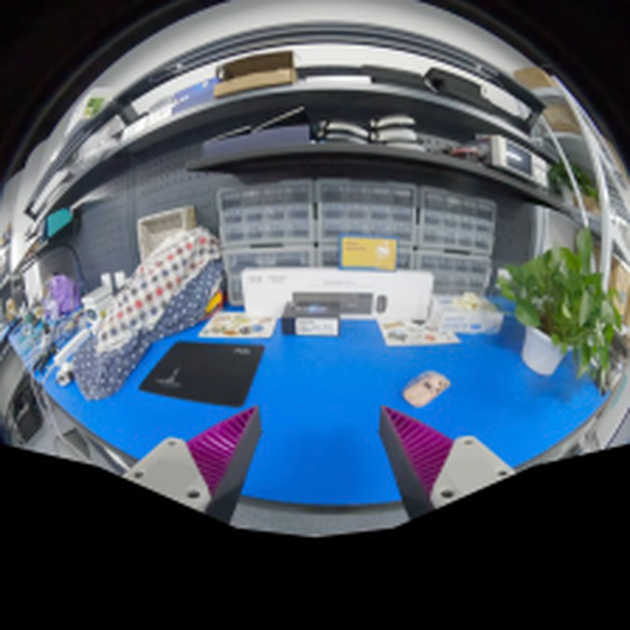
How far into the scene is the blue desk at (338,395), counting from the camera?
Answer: about 43.0cm
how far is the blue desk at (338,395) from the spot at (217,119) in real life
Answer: about 96.1cm
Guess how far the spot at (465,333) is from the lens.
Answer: about 60.2cm
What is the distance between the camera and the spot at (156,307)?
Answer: about 58.0cm
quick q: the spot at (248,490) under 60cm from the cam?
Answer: yes
